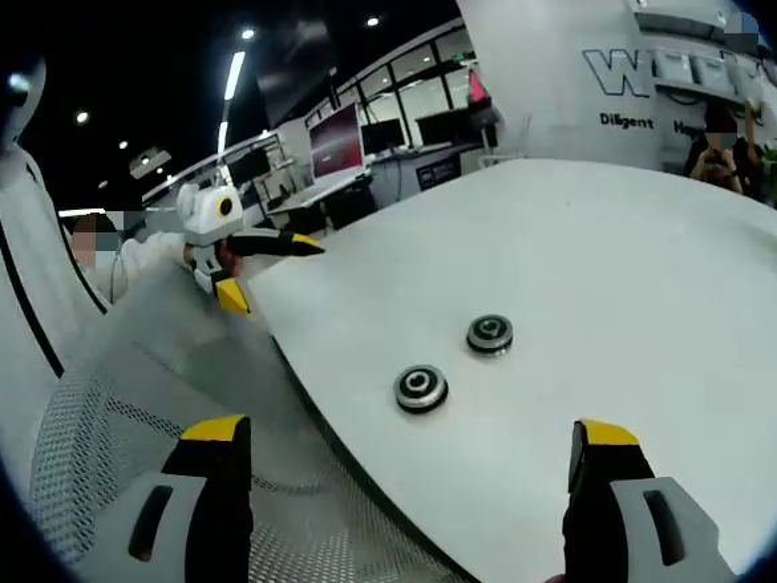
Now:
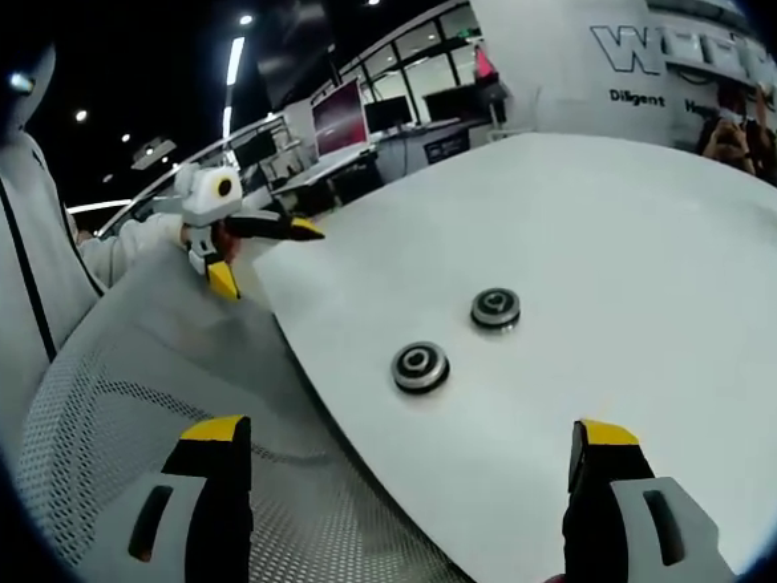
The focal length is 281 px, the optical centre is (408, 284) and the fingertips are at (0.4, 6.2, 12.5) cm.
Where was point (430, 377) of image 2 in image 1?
[430, 397]
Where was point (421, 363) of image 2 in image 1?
[422, 384]
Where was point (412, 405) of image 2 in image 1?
[414, 423]
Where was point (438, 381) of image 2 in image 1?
[438, 402]
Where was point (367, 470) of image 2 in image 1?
[370, 484]
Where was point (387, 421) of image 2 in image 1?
[390, 438]
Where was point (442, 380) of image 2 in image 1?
[442, 400]
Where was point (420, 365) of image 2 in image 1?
[421, 387]
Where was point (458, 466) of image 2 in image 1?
[459, 480]
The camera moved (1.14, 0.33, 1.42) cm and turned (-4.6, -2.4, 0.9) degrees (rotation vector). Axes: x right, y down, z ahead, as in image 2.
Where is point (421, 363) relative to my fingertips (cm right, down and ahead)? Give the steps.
Same point in image 1: (422, 384)
Lens distortion: small
Corrected for the turn = (422, 384) rotated by (4.6, 2.4, -0.9) degrees = (435, 359)
Shift in x = 435 − 421 = 14 px
Pixels from centre = 435 − 408 = 27 px
Depth = (focal length × move right − pixels from centre × move ahead) / shift = (281 × 1.14 − 27 × 1.42) / 14 = (320.34 − 38.34) / 14 = 282 / 14 = 20.1 cm
Right of the camera ≈ 1.0 cm
Down from the camera ≈ 5.8 cm
From the fingertips = (right, down, depth) − fingertips = (1.0, 5.8, 20.1) − (0.4, 6.2, 12.5) = (0.6, -0.4, 7.6) cm
Would closing now pinch that exact spot? no
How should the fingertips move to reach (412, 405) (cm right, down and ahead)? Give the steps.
Same point in image 1: (414, 423)
Lens distortion: too large to triangulate
Depth ≈ 19.3 cm
Right of the camera ≈ 0.3 cm
Down from the camera ≈ 8.9 cm
From the fingertips = (right, down, depth) − fingertips = (0.3, 8.9, 19.3) − (0.4, 6.2, 12.5) = (-0.1, 2.7, 6.8) cm
Would closing now pinch that exact spot? no
